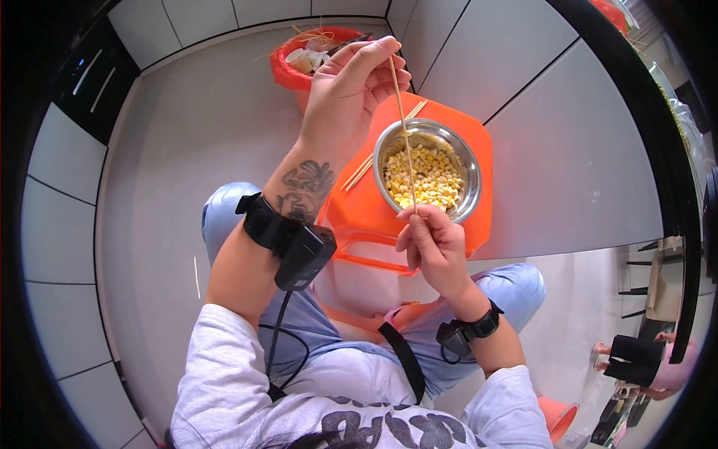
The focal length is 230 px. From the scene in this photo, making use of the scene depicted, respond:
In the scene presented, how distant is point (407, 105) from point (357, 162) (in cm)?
15.4

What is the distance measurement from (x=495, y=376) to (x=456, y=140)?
388mm

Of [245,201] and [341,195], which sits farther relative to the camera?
[341,195]

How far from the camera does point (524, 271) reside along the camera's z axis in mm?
354

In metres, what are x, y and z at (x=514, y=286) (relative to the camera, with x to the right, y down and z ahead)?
(0.256, 0.108, 0.345)

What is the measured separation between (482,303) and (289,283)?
247mm

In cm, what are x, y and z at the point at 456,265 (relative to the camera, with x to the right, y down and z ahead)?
(9.6, 4.4, 24.8)

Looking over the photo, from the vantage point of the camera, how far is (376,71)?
0.184 m

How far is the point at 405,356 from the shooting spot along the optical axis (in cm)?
39.1

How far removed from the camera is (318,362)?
335 mm

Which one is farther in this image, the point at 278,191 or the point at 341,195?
the point at 341,195

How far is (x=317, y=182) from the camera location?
0.197 meters

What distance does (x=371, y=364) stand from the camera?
0.345m

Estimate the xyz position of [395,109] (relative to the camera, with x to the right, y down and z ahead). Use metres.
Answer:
(0.043, -0.215, 0.384)

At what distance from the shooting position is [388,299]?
803 millimetres

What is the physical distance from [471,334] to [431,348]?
132 millimetres

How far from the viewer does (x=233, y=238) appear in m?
0.199

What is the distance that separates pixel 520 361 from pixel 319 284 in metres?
0.638

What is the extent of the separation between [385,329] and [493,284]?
275 millimetres

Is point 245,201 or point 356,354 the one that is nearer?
point 245,201

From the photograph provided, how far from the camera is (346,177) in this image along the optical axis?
1.158 feet
